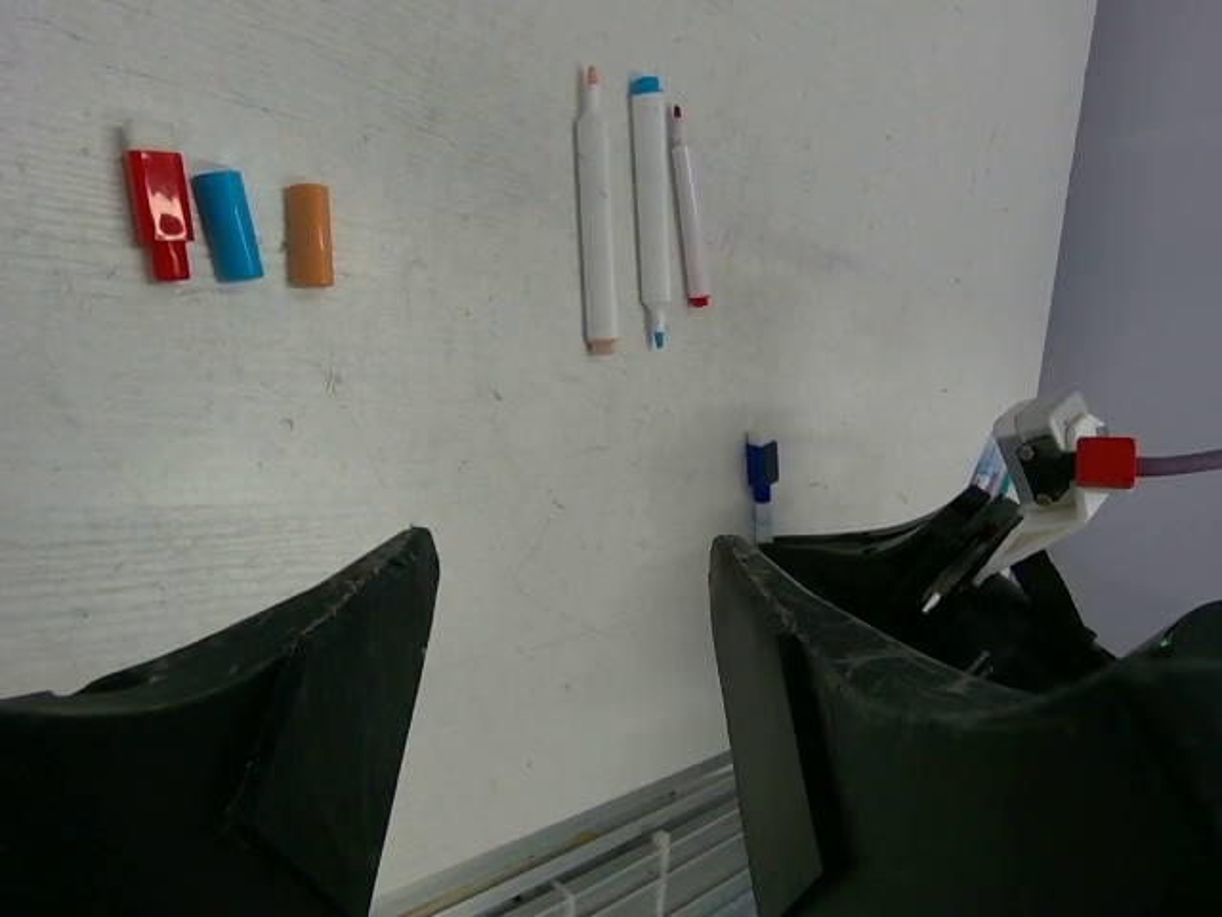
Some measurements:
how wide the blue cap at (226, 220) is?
1.3cm
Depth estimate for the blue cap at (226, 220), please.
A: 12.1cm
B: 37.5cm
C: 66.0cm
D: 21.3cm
D
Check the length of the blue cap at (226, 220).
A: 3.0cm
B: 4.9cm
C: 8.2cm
A
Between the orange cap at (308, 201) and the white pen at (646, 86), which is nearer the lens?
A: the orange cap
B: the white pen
A
